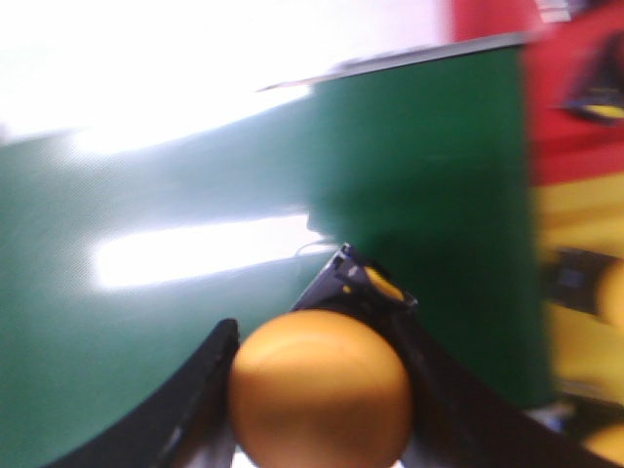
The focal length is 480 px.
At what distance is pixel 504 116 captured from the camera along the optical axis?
7.68 inches

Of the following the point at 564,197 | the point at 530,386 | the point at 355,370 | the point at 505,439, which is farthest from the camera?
the point at 564,197

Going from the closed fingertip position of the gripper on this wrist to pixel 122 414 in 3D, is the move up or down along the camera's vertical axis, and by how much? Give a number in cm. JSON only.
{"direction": "down", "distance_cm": 5.1}

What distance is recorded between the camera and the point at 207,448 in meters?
0.08

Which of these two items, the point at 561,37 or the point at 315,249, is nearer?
the point at 315,249

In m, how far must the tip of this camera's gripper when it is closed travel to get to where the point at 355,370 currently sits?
0.03

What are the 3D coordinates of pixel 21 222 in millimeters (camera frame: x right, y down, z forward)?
(-126, 0, 214)

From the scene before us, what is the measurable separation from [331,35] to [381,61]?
0.09m

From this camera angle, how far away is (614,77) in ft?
0.71

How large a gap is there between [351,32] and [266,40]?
0.159 feet

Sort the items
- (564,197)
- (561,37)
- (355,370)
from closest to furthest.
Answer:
(355,370) < (564,197) < (561,37)

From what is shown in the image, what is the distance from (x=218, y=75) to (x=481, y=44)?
14.8 cm

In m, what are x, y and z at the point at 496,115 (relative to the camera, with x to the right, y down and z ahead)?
(0.076, -0.043, 0.195)

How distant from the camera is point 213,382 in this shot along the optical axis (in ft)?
0.28

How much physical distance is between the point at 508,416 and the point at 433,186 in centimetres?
13.5

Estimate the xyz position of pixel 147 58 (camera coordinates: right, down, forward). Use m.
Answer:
(-0.094, -0.096, 0.282)

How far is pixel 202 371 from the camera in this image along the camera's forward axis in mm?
87

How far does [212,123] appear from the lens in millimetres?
205

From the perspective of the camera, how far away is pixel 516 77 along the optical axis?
19.5 cm

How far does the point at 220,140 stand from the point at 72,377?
0.12 metres

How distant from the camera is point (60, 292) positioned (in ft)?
0.70

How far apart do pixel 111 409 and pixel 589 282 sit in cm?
22.4

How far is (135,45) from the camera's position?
283 millimetres

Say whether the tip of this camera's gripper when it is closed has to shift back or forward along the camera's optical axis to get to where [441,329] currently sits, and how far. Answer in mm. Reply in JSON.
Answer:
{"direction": "forward", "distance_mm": 81}

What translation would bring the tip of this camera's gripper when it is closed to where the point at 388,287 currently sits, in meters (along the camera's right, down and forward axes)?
(0.017, -0.016, 0.005)

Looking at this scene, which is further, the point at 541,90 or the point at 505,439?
the point at 541,90
